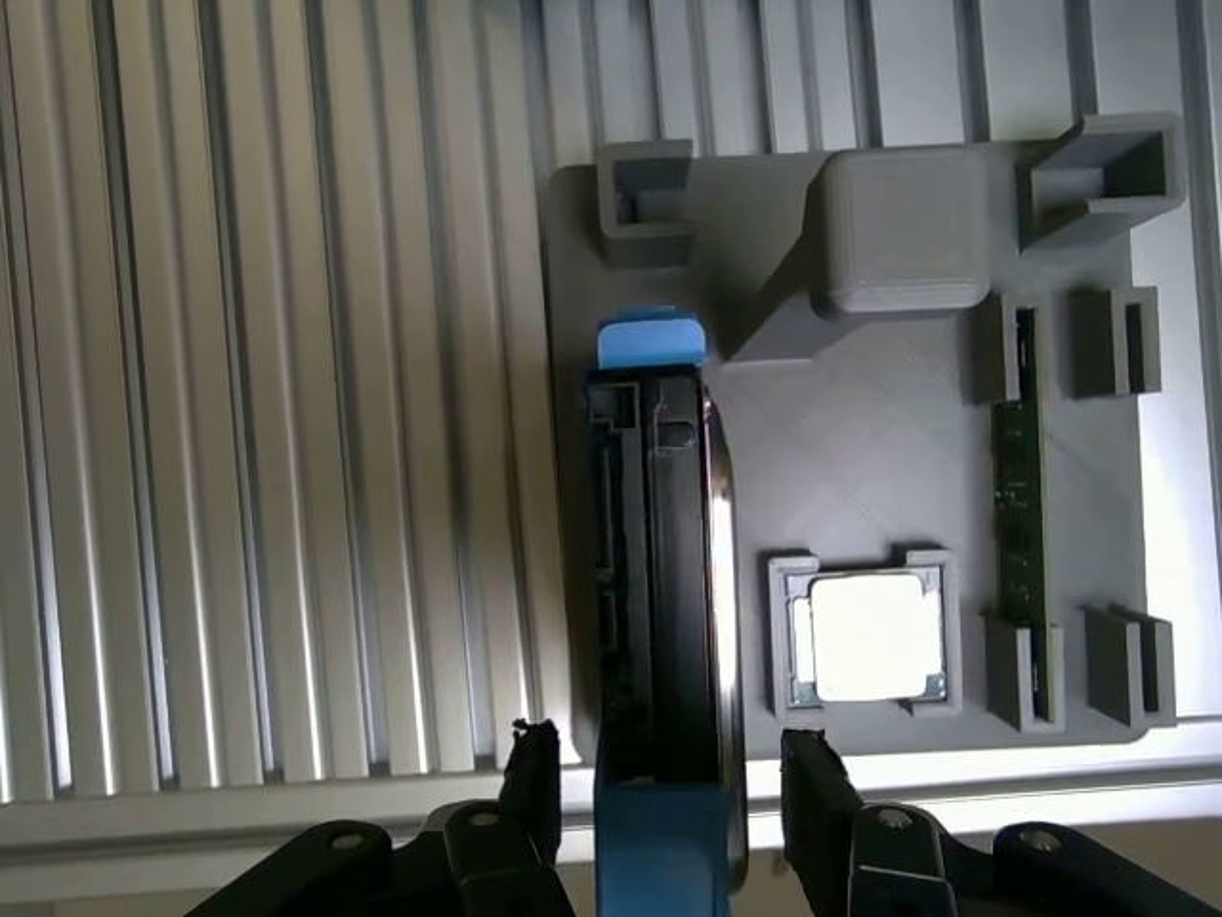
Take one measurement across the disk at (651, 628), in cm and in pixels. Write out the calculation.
Physical size ≈ 2.2 cm
Edge pixels: (600, 631), (737, 625)
Apparent size = sqrt((737 - 600)^2 + (631 - 625)^2) = 137 px
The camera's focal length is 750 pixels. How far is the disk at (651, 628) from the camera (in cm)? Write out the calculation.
Distance from the camera = focal length * physical size / apparent size = 750 * 2.2 / 137 = 12.0 cm
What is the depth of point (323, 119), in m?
0.272
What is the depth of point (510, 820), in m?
0.095
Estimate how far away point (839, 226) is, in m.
0.129
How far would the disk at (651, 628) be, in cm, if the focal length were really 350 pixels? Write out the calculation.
Distance from the camera = focal length * physical size / apparent size = 350 * 2.2 / 137 = 5.6 cm
